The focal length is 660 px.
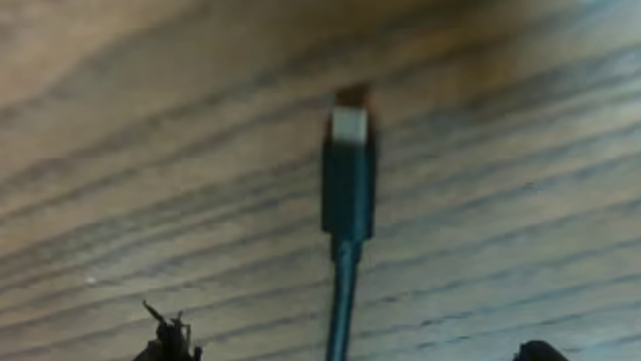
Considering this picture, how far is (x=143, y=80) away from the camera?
0.147 metres

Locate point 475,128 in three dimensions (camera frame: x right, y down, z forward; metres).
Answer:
(0.032, -0.011, 0.133)

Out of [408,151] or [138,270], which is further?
[138,270]

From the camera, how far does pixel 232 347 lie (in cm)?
16.2

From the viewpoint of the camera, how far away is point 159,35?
0.143 metres

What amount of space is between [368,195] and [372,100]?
2.0 cm

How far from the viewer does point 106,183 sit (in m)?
0.157

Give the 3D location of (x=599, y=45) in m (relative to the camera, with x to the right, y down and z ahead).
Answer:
(0.054, -0.026, 0.123)

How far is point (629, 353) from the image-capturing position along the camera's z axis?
139mm

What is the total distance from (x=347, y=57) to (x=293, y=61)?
12 millimetres

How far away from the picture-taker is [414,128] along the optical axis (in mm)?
136

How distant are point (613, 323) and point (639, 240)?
0.020 metres

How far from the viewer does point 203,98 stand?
0.145m

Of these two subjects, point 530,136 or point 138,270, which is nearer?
point 530,136

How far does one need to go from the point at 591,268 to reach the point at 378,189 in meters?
0.048

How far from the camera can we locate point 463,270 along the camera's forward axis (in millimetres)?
143

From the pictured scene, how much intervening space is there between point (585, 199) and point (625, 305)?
0.025m

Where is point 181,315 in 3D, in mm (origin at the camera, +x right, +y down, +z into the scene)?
(-33, 32, 163)

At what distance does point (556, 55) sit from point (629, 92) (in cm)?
1.6

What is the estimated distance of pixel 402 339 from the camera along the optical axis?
0.495ft

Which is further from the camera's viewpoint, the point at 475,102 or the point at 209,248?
the point at 209,248
